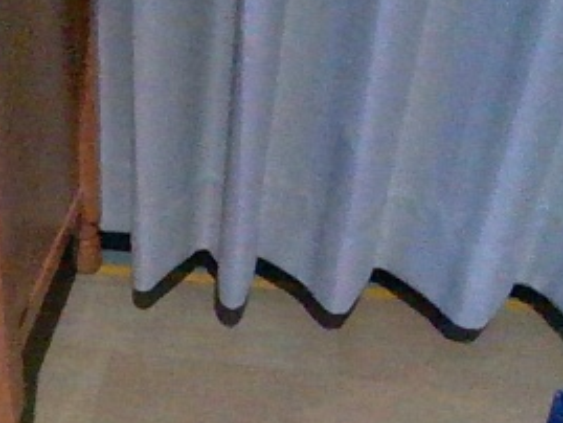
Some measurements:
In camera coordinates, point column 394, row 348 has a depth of 98.0 cm.
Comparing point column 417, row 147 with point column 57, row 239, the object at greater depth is point column 417, row 147.
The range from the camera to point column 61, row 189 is 80.4 cm.
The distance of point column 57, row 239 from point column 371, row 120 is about 33.5 cm.
